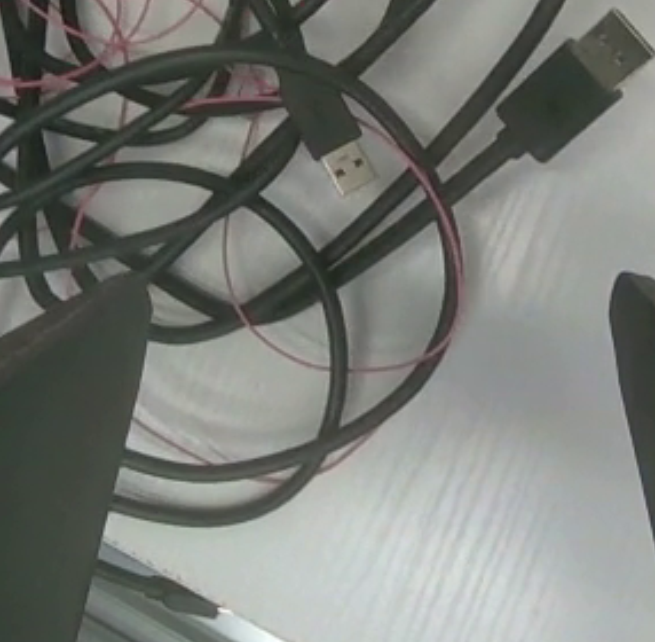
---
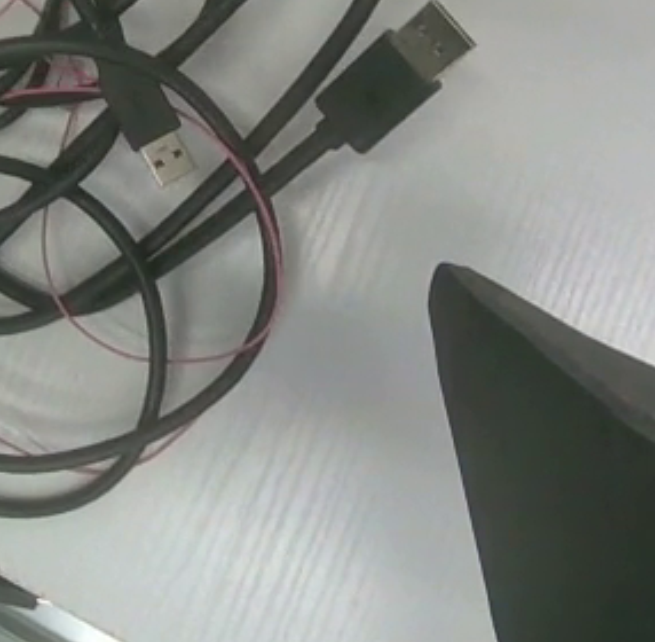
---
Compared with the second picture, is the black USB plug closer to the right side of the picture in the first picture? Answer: Yes.
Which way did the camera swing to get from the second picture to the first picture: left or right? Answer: Left.
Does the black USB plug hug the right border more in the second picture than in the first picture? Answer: No.
